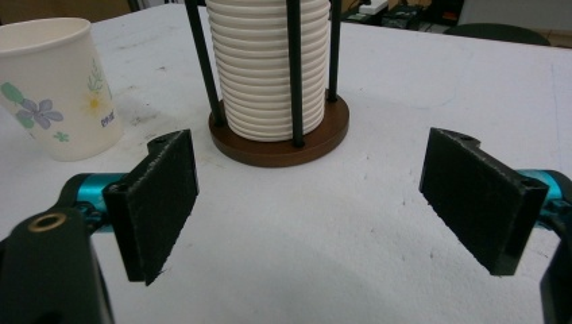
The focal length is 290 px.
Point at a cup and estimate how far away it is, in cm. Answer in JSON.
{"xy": [53, 87], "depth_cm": 17.8}
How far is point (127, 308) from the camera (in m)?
0.126
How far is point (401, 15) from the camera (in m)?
1.466
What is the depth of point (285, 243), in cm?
14.8
